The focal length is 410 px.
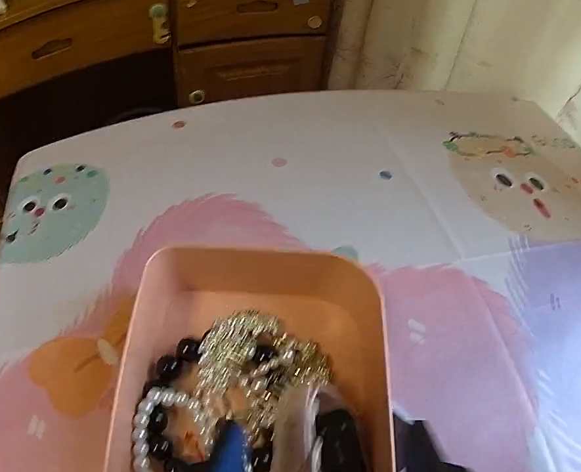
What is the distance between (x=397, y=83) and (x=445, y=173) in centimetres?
40.0

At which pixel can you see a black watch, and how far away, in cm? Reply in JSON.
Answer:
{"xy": [344, 450], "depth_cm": 16.4}

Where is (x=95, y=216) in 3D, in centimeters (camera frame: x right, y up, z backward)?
(-15.4, 2.2, -29.6)

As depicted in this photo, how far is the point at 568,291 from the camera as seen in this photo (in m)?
0.278

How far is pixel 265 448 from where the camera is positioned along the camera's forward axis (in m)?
0.181

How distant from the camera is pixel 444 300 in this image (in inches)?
10.30

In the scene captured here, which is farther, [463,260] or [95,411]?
[463,260]

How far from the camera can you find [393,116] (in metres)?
0.412

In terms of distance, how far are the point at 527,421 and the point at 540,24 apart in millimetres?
500

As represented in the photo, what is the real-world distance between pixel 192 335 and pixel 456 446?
17.1 cm

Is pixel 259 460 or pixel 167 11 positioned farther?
pixel 167 11

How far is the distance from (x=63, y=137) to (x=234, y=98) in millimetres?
404

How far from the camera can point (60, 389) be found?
0.674 feet

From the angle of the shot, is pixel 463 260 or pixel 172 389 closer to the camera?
pixel 172 389

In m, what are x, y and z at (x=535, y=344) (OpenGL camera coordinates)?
(0.175, -0.069, -0.243)

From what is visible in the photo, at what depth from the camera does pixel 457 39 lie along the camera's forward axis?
49.2cm

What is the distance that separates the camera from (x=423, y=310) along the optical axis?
0.255 m

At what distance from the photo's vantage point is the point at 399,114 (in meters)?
0.416

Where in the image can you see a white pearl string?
[140,443]

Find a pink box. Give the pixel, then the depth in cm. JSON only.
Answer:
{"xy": [163, 305], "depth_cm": 22.9}

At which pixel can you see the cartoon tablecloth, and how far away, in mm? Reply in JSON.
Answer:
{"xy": [452, 226], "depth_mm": 309}
